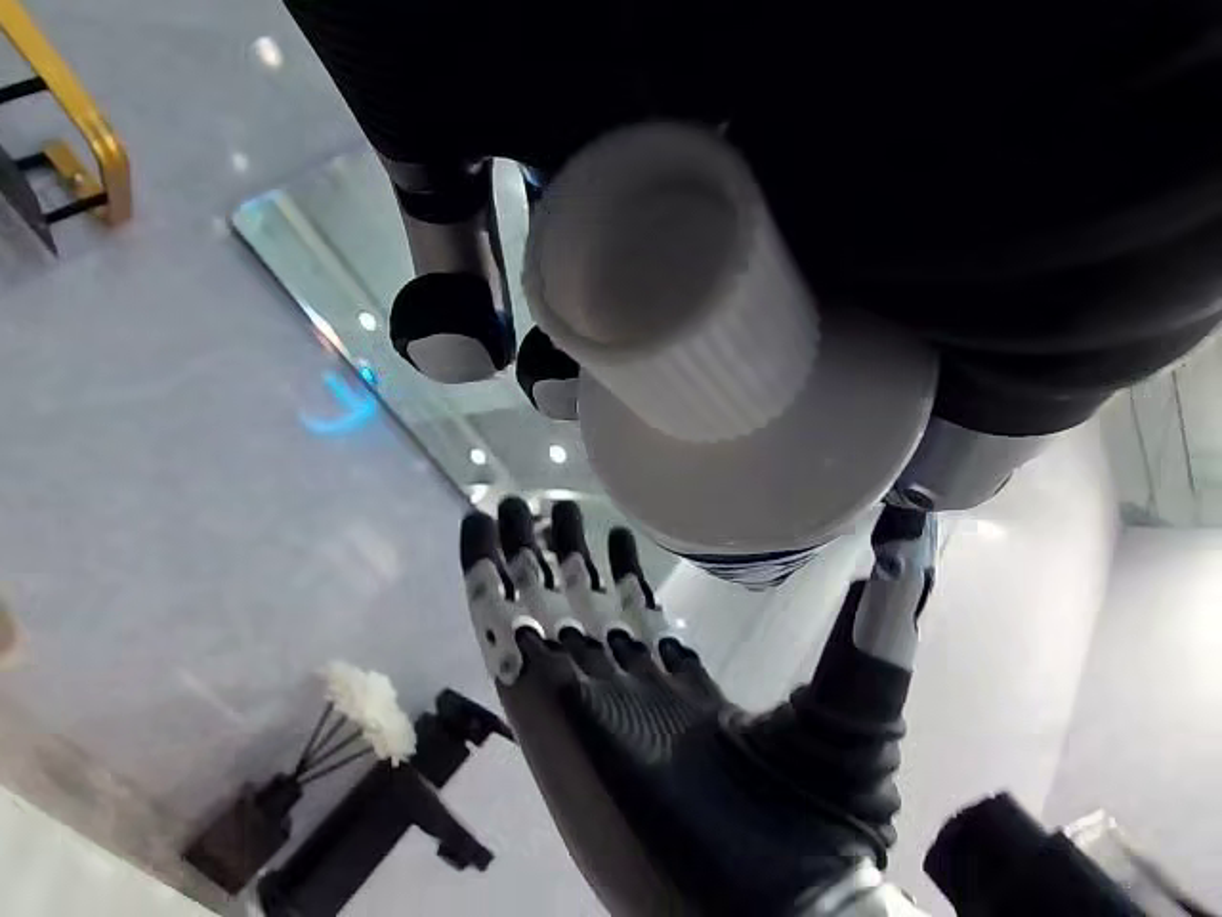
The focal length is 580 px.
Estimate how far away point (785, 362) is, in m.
0.064
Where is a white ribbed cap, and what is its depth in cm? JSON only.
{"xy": [663, 281], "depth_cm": 5.6}
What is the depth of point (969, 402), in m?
0.074
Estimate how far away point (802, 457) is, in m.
0.069
